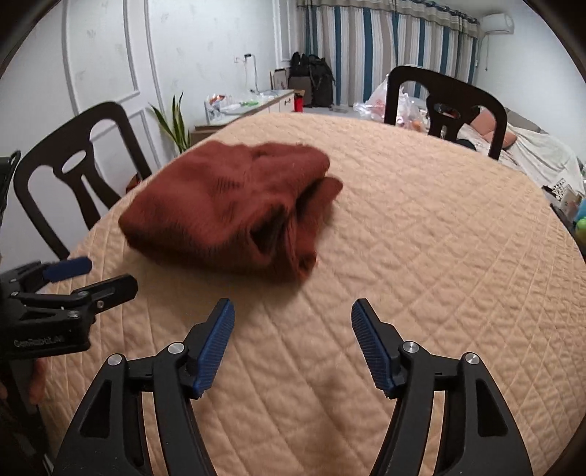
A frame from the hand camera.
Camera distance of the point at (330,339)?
About 12.9 centimeters
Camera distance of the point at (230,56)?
About 156.1 centimeters
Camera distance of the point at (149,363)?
About 6.6 centimeters
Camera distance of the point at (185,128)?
About 142.1 centimeters
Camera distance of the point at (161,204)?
About 14.8 centimeters
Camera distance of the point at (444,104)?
About 43.9 centimeters
